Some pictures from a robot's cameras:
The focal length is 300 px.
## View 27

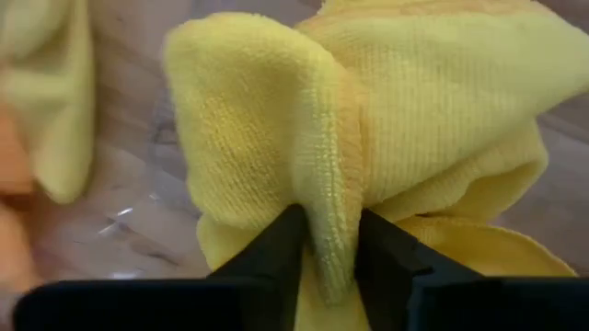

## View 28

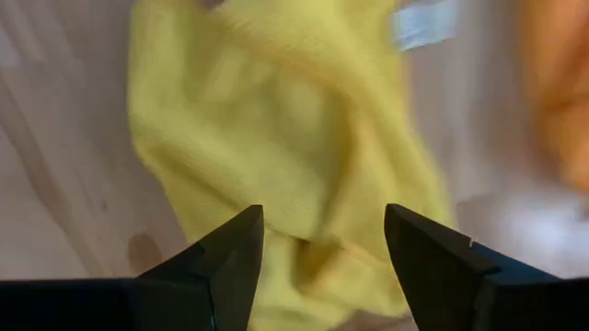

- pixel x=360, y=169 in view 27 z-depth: 8.4 centimetres
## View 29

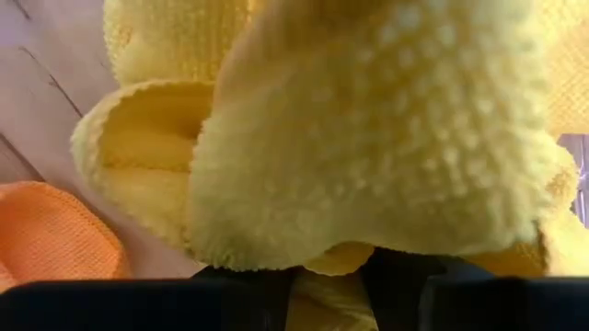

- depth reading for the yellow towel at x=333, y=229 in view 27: 8.1 centimetres
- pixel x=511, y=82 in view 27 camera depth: 8.5 centimetres
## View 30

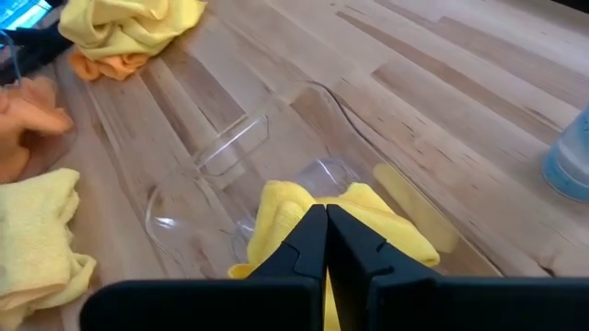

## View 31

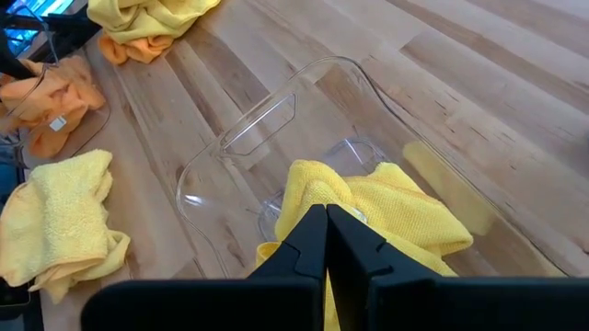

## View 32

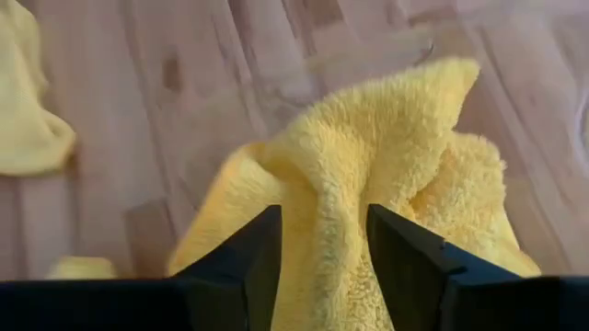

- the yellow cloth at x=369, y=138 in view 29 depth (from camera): 5.4 centimetres
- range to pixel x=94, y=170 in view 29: 6.2 centimetres
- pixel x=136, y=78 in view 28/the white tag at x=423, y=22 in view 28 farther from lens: the white tag at x=423, y=22 in view 28
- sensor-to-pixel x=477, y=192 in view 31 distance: 25.1 centimetres
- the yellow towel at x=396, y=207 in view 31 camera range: 21.8 centimetres
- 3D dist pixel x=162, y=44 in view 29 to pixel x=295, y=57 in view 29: 4.2 centimetres
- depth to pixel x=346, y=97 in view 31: 33.1 centimetres
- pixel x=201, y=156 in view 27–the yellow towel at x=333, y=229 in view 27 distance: 4.8 centimetres
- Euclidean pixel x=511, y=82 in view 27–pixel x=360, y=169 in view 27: 5.0 centimetres
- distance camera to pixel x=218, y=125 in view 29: 6.2 centimetres
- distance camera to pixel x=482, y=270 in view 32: 6.0 centimetres
